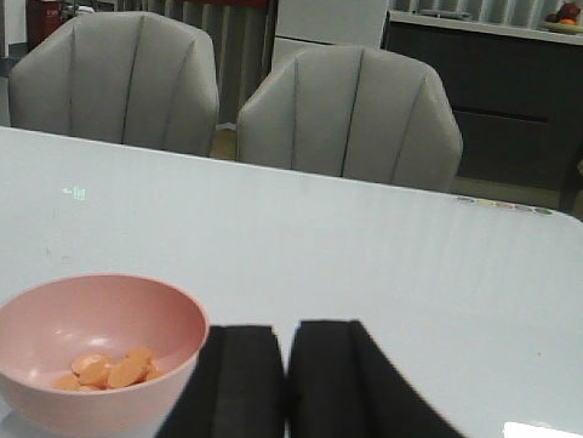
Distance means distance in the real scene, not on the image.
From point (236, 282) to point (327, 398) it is 47.6 centimeters.
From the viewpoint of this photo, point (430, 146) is 122.5 centimeters away.
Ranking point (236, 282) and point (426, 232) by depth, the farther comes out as point (426, 232).
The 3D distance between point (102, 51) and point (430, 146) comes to 77.7 centimeters.
